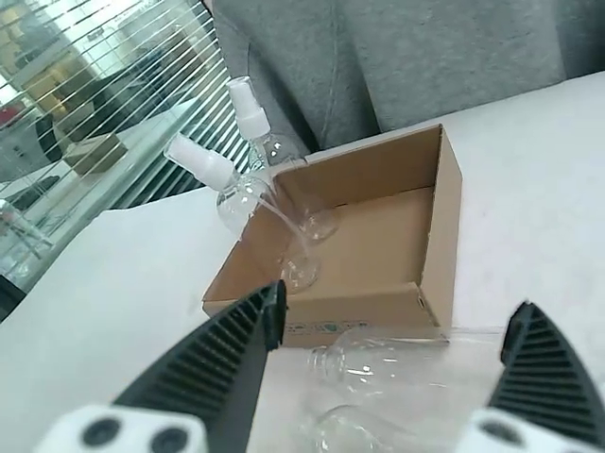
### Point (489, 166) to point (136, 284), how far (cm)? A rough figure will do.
About 38cm, straight-line.

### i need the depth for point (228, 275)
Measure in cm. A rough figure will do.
It's about 31cm away.

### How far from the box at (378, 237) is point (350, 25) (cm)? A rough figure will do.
Estimated: 21cm.

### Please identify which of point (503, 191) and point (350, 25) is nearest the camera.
Point (503, 191), by the look of it.

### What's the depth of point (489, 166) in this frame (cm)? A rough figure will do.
Roughly 33cm from the viewpoint.

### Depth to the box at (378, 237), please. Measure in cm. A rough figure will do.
The camera is 33cm from the box at (378, 237).

